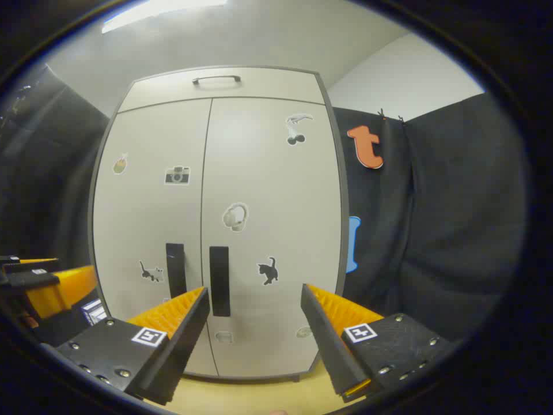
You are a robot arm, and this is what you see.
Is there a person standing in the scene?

No, nobody is standing there

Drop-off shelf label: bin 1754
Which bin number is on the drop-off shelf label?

The drop-off shelf label says bin 1754.

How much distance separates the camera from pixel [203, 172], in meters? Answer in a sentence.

Looking through the camera, pixel [203, 172] is about 0.295m away.

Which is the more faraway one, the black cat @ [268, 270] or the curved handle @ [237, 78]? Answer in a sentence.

Ranking the black cat @ [268, 270] and the curved handle @ [237, 78] by depth, the farther comes out as the curved handle.

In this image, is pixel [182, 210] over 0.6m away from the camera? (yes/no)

no

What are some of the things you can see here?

A pale cabinet, stickers, dark curtains, gripper jaws

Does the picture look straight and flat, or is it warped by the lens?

Warped like a fisheye, with dark rounded edges

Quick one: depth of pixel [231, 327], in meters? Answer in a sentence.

Pixel [231, 327] is at a depth of 0.264m.

